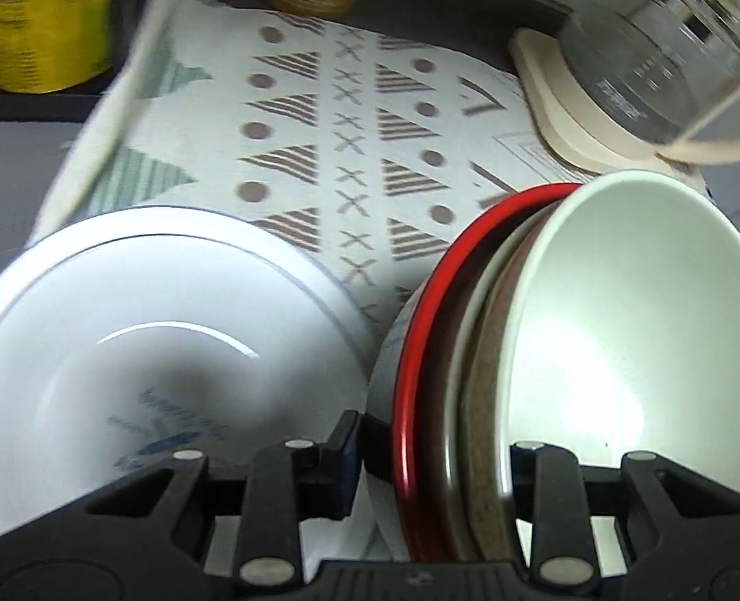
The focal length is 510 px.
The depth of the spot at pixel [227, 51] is 31.2 cm.
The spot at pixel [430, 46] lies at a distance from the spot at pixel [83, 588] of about 41.9 cm.
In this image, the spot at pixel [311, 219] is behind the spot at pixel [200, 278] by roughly 7.3 cm.
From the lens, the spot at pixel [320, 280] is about 22.6 cm away.
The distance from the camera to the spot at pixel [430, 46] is 38.1 cm.
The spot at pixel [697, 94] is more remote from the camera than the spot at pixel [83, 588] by 26.5 cm.
